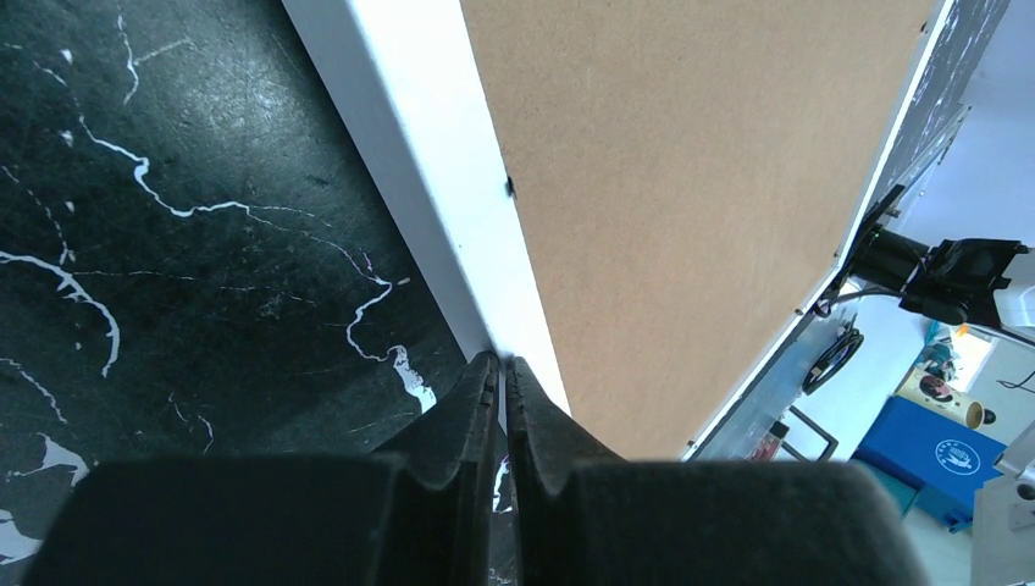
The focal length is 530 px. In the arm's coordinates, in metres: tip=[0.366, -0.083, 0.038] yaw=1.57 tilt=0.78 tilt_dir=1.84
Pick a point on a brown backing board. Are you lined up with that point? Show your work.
Brown backing board: at (691, 115)
Where the gripper would land if it went straight down: (451, 323)
Error right in the picture ≈ 0.084 m
Error up in the picture ≈ 0.048 m
Picture right, in the arm's axes = (cos(yaw), sin(yaw)) = (cos(1.57), sin(1.57)) = (0.001, 1.000)
Picture up, in the arm's axes = (-sin(yaw), cos(yaw)) = (-1.000, 0.001)
Move = error right * picture right + error up * picture up = 0.084 * (0.001, 1.000) + 0.048 * (-1.000, 0.001) = (-0.048, 0.084) m
New position = tip + move = (0.366, -0.083) + (-0.048, 0.084) = (0.318, 0.001) m
Distance to move = sqrt((-0.048)^2 + 0.084^2) = 0.097 m
Lined up (within 0.02 m)? 0.097 >= 0.02, so no
